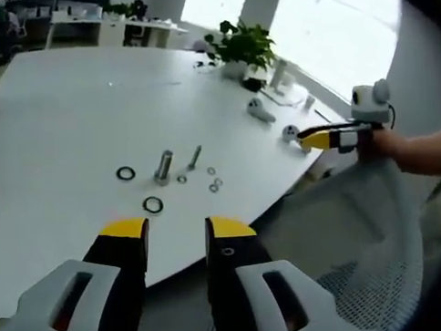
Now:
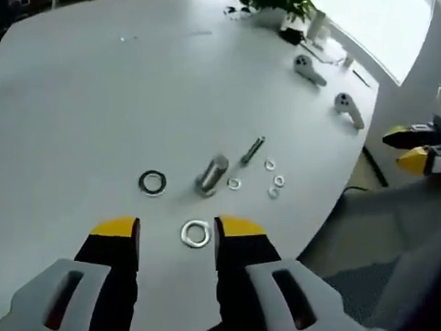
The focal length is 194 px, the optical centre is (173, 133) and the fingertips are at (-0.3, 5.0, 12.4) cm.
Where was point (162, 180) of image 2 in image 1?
[132, 172]
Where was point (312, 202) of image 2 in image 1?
[249, 199]
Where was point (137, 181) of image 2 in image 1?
[115, 173]
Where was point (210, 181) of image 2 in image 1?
[163, 171]
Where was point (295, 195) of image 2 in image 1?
[232, 192]
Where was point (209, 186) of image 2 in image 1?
[163, 176]
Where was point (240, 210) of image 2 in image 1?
[186, 195]
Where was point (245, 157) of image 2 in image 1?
[191, 162]
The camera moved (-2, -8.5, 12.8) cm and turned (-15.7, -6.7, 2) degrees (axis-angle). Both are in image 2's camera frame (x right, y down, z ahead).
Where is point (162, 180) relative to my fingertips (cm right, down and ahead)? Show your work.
Match in image 1: (132, 172)
Lens distortion: small
Without the rotation = (132, 172) rotated by (15.7, 6.7, -2) degrees = (156, 119)
Parallax in y = 119 - 180 = -61 px
Pixels from centre = 119 - 133 = -14 px
Depth = (focal length * move down - pixels from centre * move ahead) / parallax = (194 * (-8.5) - (-14) * 12.8) / (-61) = (-1649 - (-179.2)) / (-61) = -1469.8 / (-61) = 24.1 cm
Right of the camera ~ -1.3 cm
Down from the camera ~ 6.0 cm
Offset = (right, down, depth) - fingertips = (-1.3, 6.0, 24.1) - (-0.3, 5.0, 12.4) = (-1.0, 1.0, 11.7) cm
Between the fingers? no
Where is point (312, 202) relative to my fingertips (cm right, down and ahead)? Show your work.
Match in image 1: (249, 199)
Lens distortion: too large to triangulate
Depth by eye ~ 24.3 cm
Right of the camera ~ 23.0 cm
Down from the camera ~ 11.5 cm
Offset = (right, down, depth) - fingertips = (23.0, 11.5, 24.3) - (-0.3, 5.0, 12.4) = (23.3, 6.5, 11.9) cm
Between the fingers? no
